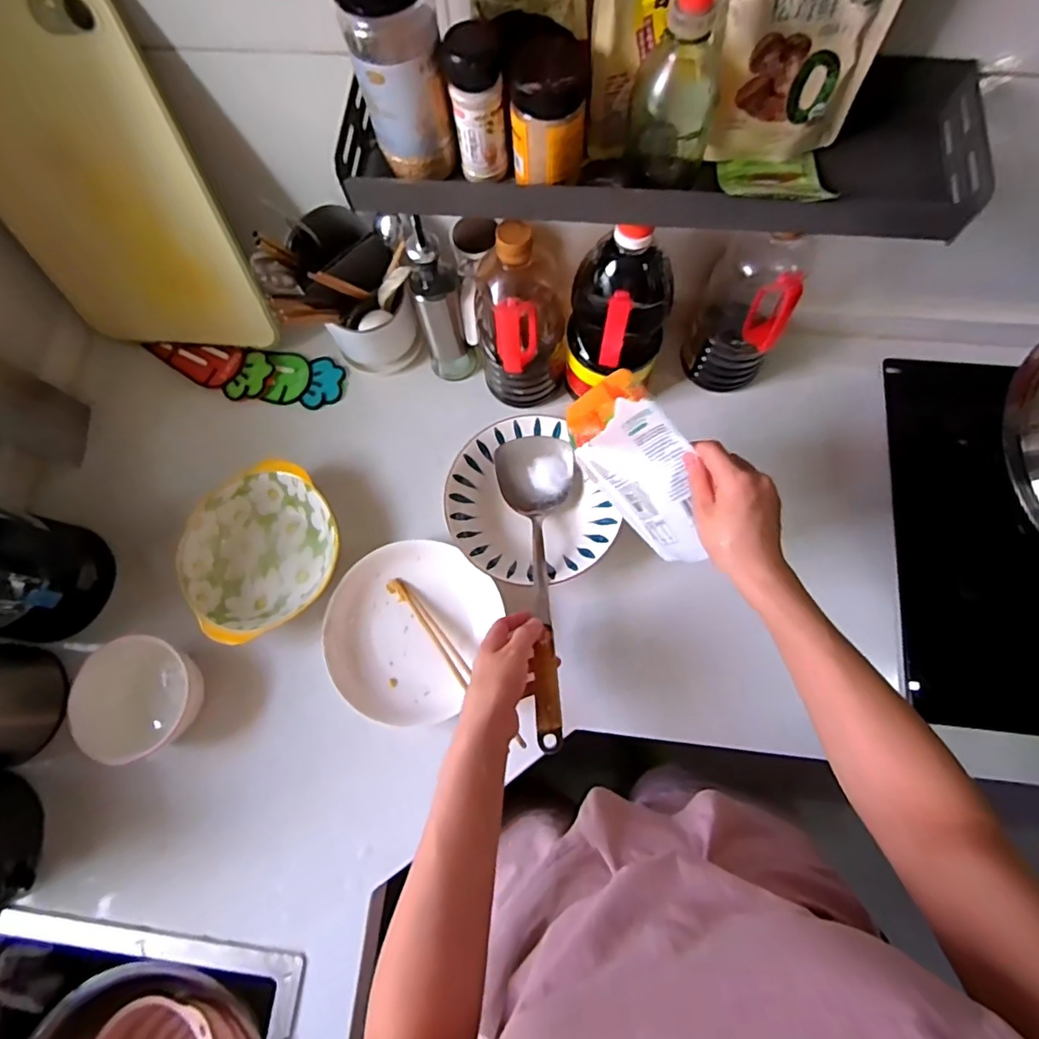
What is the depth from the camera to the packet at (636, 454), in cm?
54.6
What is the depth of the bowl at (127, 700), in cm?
65.4
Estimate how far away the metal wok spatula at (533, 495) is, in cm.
61.8
